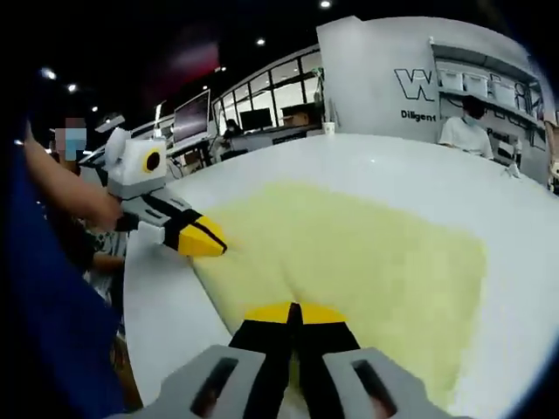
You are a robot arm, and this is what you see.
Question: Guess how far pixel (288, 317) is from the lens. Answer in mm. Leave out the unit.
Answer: 87

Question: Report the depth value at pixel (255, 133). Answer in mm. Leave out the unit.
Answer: 2667

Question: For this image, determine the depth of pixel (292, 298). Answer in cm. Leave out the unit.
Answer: 13.1

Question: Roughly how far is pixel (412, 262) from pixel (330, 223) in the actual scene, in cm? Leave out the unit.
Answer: 10.6

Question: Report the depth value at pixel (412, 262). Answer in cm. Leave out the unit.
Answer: 13.8

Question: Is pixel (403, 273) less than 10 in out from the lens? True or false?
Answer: True

